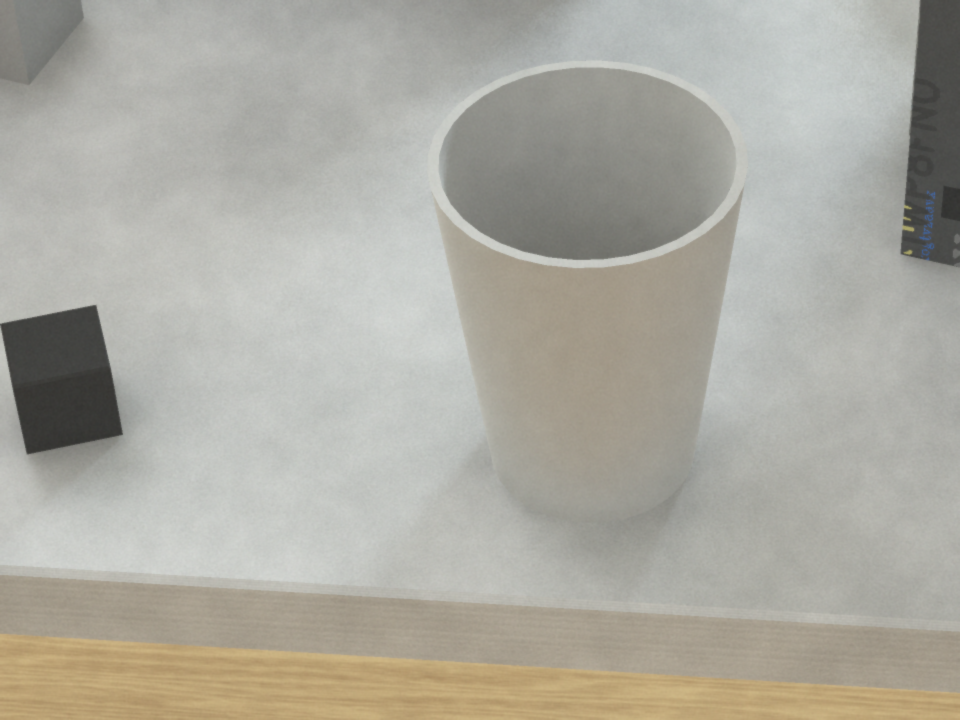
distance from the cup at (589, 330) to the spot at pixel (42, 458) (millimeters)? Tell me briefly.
186 mm or so.
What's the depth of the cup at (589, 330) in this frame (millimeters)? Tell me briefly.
It's roughly 750 mm from the lens.
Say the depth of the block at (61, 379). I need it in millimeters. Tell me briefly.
It's 827 mm away.
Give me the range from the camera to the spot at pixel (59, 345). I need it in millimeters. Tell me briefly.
About 836 mm from the camera.
